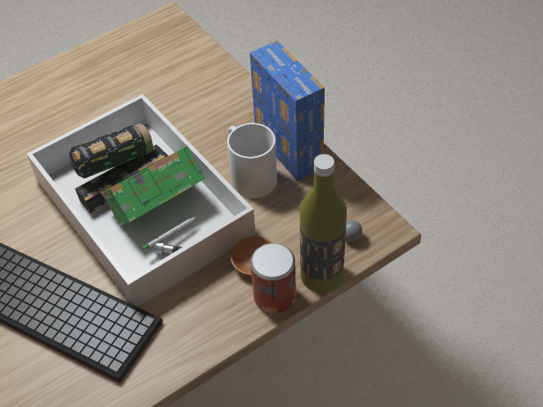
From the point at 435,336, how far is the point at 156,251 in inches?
37.73

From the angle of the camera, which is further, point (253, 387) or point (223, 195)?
point (253, 387)

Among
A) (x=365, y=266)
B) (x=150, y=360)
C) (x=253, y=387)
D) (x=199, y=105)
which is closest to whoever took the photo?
(x=150, y=360)

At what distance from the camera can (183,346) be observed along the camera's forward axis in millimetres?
1418

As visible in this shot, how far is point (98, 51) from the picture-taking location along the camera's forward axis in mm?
1901

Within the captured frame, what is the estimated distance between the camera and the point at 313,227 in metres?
1.335

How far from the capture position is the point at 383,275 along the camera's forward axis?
7.600 ft

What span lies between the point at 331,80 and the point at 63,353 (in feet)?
5.404

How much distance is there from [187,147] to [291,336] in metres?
0.825

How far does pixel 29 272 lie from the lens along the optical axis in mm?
1503

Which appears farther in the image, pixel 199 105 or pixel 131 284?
pixel 199 105

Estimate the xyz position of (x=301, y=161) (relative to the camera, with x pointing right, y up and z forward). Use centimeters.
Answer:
(5.7, 8.0, 159.9)

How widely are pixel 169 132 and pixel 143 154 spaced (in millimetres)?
74

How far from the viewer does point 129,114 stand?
170.1 cm

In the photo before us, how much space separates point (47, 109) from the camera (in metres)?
1.790

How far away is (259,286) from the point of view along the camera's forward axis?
1.396m

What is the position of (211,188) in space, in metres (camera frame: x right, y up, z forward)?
(-0.115, 0.029, 1.613)
